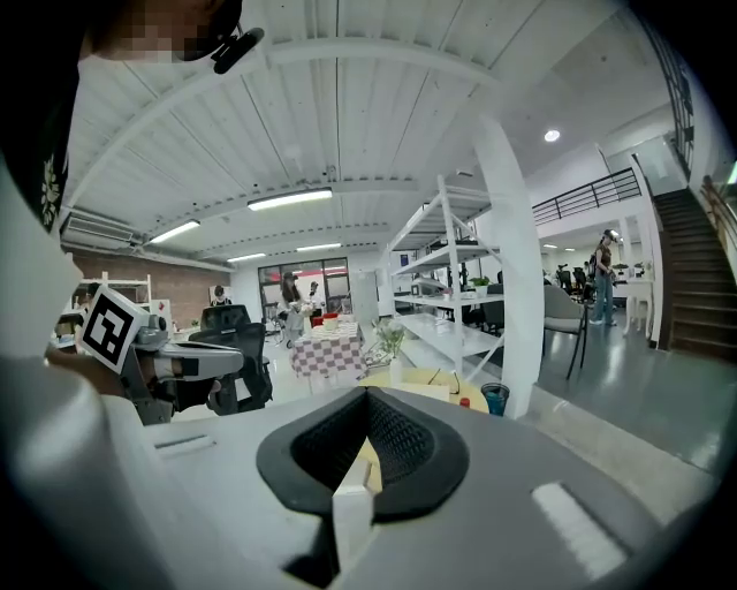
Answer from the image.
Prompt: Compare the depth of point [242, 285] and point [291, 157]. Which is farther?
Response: Probably point [242, 285].

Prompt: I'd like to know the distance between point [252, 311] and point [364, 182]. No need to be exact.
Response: Around 4.4m.

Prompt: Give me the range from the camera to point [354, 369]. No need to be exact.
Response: Close to 1.6m.

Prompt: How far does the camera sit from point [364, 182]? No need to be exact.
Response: I'd say 2.4m.

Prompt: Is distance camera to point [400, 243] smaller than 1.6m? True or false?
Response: False.

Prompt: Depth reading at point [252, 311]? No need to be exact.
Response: Somewhere near 4.4m.

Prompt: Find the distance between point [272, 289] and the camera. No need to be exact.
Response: About 4.3m from the camera.

